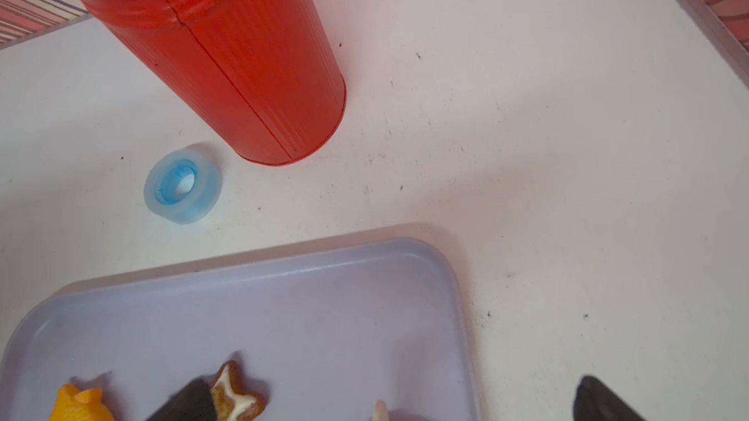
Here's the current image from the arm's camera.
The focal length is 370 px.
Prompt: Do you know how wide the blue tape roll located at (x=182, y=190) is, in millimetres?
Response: The blue tape roll located at (x=182, y=190): about 59 millimetres.

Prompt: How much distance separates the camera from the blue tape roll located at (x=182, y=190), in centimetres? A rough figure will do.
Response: That's 30 centimetres.

